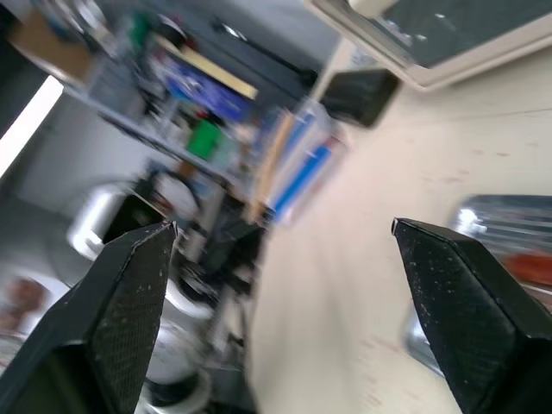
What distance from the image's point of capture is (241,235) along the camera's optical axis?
9.54 inches

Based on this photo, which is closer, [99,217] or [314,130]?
[99,217]

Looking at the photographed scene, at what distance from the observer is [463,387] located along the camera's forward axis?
0.223 feet

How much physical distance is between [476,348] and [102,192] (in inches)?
8.67

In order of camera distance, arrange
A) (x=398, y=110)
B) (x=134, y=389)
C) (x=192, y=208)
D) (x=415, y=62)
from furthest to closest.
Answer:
(x=398, y=110) → (x=415, y=62) → (x=192, y=208) → (x=134, y=389)

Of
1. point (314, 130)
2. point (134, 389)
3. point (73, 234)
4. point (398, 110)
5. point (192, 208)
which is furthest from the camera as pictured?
point (314, 130)

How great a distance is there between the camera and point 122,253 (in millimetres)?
73

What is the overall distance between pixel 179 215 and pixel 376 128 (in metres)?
0.362

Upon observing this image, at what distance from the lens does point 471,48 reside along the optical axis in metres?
0.291

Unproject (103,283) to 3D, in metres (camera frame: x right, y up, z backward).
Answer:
(-0.031, -0.014, -0.064)

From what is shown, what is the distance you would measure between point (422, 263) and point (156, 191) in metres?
0.202

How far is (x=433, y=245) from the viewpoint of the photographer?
0.081m

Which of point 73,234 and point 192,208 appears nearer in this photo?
point 73,234

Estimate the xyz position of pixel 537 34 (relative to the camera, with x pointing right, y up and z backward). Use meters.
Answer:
(0.198, 0.127, -0.248)

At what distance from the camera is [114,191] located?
221mm

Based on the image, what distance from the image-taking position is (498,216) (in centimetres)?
25.2

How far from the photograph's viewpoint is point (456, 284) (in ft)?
0.233

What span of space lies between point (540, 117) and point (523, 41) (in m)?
0.060

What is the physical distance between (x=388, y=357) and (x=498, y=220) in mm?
142

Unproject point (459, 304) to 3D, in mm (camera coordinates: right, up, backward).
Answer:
(39, -20, -70)

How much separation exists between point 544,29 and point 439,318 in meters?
0.277

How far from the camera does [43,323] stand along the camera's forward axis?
2.29 inches
